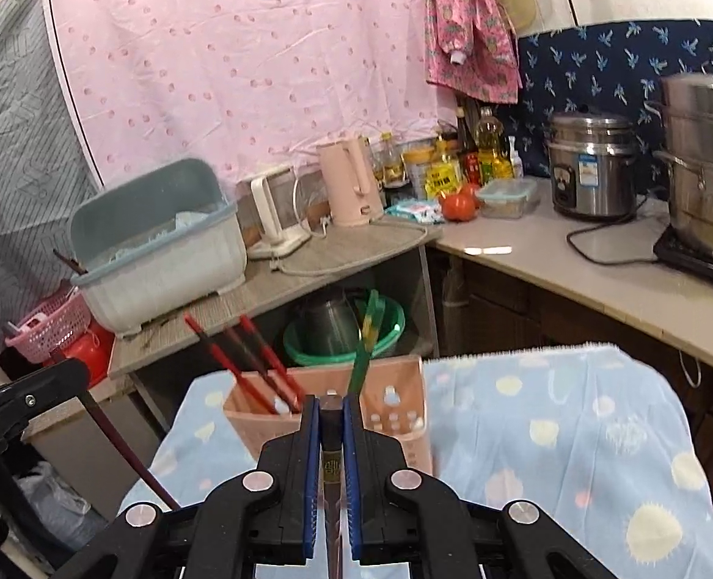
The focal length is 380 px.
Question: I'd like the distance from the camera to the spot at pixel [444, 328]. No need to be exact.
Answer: Approx. 111 cm

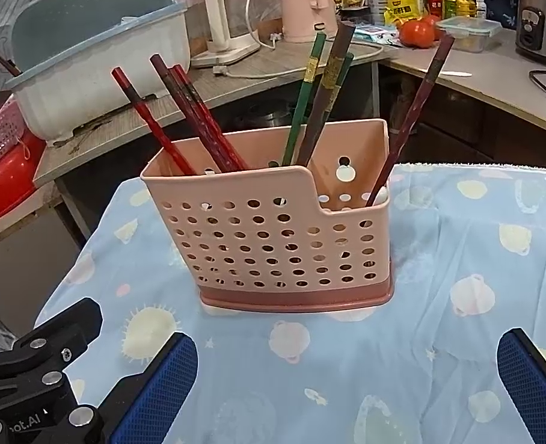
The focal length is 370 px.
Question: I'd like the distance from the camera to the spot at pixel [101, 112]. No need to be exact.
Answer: Approx. 70 cm

